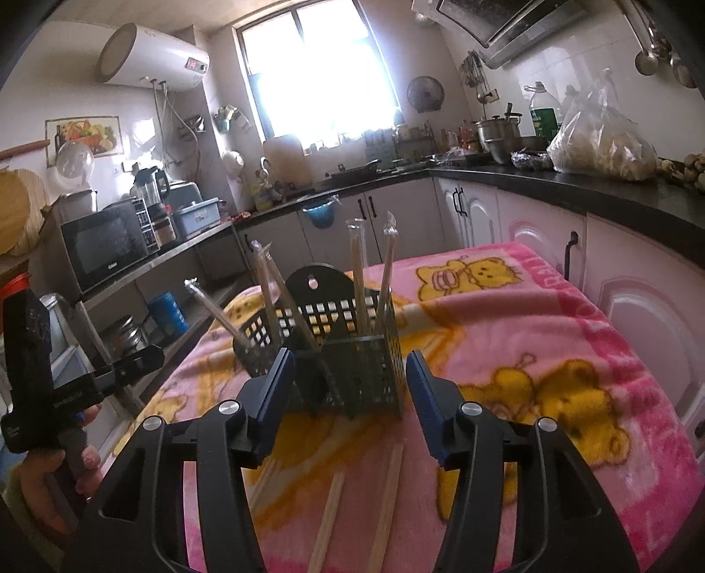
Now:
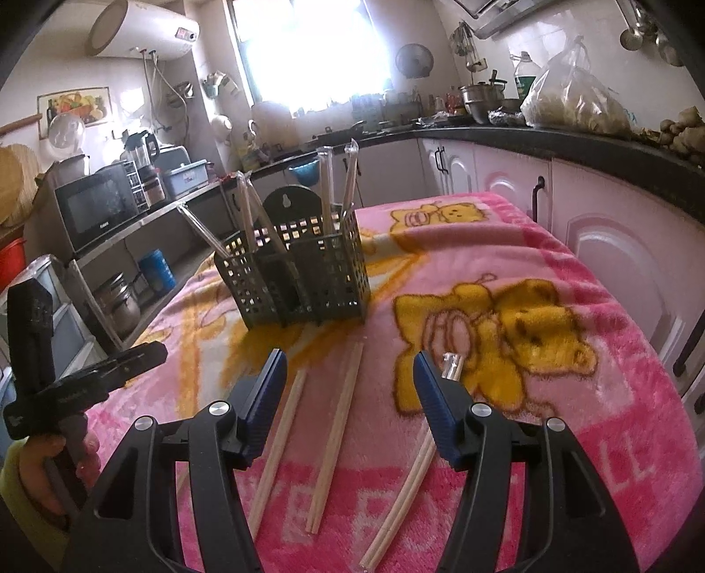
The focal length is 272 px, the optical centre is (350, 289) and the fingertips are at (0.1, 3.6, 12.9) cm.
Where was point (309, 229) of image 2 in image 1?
[339, 315]
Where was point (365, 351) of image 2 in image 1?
[405, 453]
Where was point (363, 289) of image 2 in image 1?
[399, 377]
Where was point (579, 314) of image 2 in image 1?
[617, 397]
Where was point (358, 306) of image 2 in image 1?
[395, 403]
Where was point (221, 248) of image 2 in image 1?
[240, 334]
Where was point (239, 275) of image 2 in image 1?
[262, 363]
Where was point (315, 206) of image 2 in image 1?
[346, 289]
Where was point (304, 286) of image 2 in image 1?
[337, 383]
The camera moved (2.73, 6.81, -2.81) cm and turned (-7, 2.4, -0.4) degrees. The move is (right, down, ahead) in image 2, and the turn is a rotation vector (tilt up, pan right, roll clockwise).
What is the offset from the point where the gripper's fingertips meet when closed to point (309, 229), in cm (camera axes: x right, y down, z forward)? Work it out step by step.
Match in image 1: (339, 315)
Lens distortion: small
With the camera's turn undone = (339, 315) rotated by (7, -2.4, 0.4) degrees = (328, 282)
Disparity in y = 282 - 229 = 53 px
Pixels from centre = 282 - 289 = -7 px
Depth = (focal length · move down - pixels from centre · move ahead) / disparity = (272 · 6.81 - (-7) · (-2.81)) / 53 = (1852.32 - 19.67) / 53 = 1832.65 / 53 = 34.6 cm
Right of the camera ≈ -5.4 cm
Down from the camera ≈ -7.8 cm
From the fingertips = (right, down, depth) - fingertips = (-5.4, -7.8, 34.6) - (0.1, 3.6, 12.9) = (-5.5, -11.4, 21.7) cm
If I closed now, would that point be between the fingertips? no
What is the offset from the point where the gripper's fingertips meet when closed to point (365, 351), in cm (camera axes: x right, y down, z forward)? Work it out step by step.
Match in image 1: (405, 453)
Lens distortion: too large to triangulate
Estimated depth ≈ 27.5 cm
Right of the camera = (x - centre x) · depth / focal length = (365 - 350) · 27.5 / 272 = 1.5 cm
Down from the camera = (y - centre y) · depth / focal length = (351 - 289) · 27.5 / 272 = 6.3 cm
From the fingertips = (right, down, depth) - fingertips = (1.5, 6.3, 27.5) - (0.1, 3.6, 12.9) = (1.4, 2.7, 14.6) cm
If I closed now, would that point be between the fingertips? no
